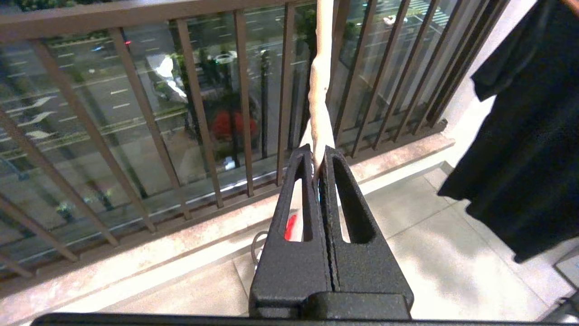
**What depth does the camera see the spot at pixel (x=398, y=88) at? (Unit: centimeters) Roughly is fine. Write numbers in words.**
One hundred nineteen centimetres.

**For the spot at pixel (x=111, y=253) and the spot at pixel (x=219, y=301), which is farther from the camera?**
The spot at pixel (x=219, y=301).

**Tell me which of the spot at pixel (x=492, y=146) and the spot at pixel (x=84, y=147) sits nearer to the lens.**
The spot at pixel (x=84, y=147).

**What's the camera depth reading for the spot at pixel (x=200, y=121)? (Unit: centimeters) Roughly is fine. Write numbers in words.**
Eighty-six centimetres.

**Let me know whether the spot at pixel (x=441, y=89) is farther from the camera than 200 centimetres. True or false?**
False.

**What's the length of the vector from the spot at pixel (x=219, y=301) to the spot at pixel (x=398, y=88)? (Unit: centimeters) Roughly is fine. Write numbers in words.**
One hundred seventeen centimetres.

